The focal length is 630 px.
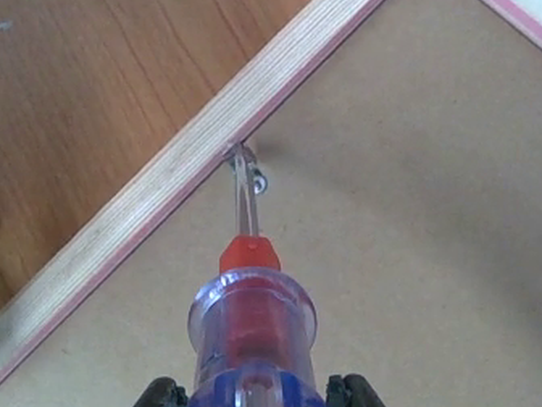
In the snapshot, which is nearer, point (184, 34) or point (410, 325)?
point (410, 325)

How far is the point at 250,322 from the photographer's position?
10.8 centimetres

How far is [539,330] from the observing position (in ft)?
0.670

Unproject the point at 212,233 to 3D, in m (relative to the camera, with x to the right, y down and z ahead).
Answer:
(-0.021, 0.010, 0.221)

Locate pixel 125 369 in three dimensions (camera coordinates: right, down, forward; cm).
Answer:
(-5.1, 5.7, 21.8)

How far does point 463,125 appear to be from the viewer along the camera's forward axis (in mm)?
217

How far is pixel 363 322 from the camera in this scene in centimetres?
21.1

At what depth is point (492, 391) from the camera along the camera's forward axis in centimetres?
20.3

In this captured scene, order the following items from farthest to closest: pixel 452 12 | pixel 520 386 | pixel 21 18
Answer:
pixel 21 18 → pixel 452 12 → pixel 520 386

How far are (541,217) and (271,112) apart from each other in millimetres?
96

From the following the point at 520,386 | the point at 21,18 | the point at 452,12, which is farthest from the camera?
the point at 21,18

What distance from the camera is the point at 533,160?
21.3 cm

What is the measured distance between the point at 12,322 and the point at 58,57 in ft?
0.334

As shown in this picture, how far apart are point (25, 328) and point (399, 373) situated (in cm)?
12.9

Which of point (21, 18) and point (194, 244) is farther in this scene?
point (21, 18)

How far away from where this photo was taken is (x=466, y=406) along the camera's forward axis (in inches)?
8.02

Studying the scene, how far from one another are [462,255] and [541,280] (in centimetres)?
2.6

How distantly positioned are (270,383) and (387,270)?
130 millimetres

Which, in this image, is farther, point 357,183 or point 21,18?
point 21,18

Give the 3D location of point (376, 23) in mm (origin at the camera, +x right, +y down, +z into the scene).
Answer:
(37, -64, 225)

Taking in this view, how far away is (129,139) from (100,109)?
1.7cm

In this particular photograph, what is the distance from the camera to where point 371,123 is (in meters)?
0.220

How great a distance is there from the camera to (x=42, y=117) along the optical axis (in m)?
0.239
